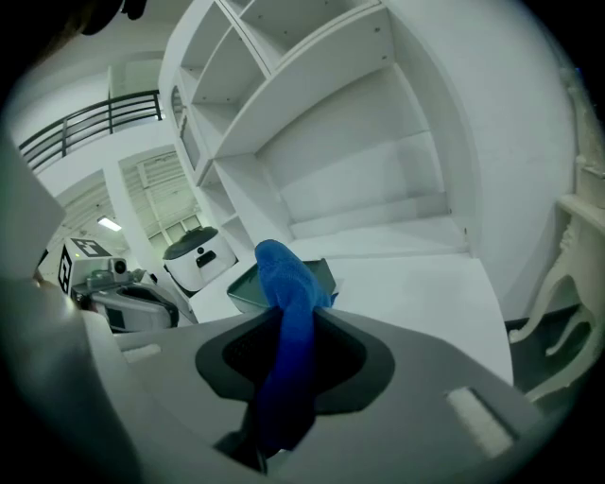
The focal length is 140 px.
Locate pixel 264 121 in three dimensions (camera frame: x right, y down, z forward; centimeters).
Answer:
(-12.5, -40.2, 40.8)

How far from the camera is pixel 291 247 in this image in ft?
2.28

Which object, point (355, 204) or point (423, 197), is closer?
point (423, 197)

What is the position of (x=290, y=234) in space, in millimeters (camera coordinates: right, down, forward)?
(-54, -15, 776)

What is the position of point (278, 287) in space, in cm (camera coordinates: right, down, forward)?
(-1.7, 3.9, 10.7)

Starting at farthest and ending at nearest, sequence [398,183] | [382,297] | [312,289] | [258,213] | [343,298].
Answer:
[258,213] > [398,183] > [343,298] > [382,297] > [312,289]

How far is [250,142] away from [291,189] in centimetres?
28.6

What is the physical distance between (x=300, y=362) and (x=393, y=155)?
21.67 inches

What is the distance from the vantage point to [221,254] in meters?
1.09

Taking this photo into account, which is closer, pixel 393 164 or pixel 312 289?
pixel 312 289

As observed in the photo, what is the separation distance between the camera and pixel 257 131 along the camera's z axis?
0.46 metres

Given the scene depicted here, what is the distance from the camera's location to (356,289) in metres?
0.28

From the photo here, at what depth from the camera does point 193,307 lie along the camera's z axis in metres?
0.49

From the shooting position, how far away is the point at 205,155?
48.2 cm

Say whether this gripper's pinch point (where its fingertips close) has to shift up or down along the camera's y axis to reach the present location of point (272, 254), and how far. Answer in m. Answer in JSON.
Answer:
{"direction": "up", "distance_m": 0.037}

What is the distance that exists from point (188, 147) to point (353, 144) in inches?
31.17

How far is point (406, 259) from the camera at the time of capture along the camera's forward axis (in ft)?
0.94

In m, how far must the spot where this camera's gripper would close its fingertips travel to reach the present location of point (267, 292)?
0.02

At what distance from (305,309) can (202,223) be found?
4446 mm

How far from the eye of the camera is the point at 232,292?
346 mm

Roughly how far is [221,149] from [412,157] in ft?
2.20

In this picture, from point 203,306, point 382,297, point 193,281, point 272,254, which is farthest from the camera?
point 193,281

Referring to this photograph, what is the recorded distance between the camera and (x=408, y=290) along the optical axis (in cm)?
21.9

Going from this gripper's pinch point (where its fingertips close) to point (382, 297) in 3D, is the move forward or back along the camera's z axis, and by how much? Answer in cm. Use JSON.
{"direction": "forward", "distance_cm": 13.2}

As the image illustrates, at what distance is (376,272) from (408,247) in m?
0.11

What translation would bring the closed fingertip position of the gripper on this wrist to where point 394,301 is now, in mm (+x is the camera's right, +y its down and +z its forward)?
(175, 61, 110)

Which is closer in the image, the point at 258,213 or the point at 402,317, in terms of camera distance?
the point at 402,317
